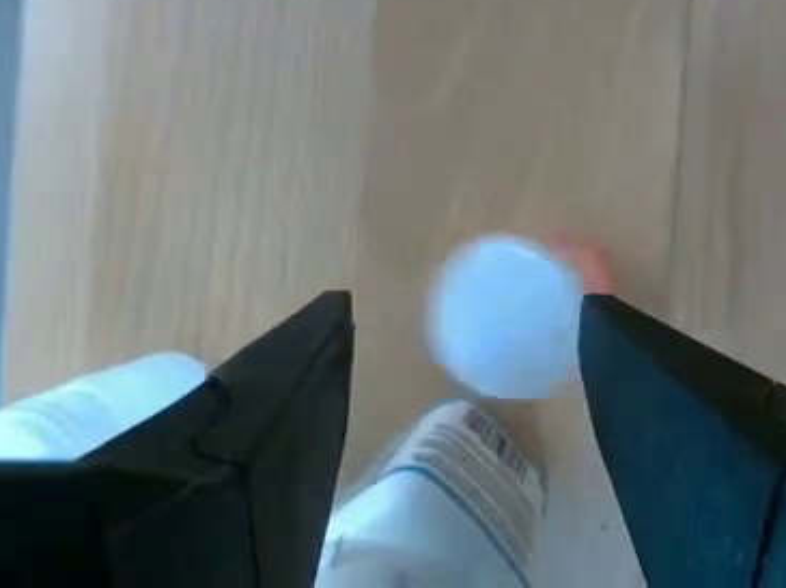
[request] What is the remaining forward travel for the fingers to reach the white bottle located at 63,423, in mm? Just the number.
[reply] 28
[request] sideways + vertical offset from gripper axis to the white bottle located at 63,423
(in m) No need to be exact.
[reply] 0.09 to the left / 0.04 down
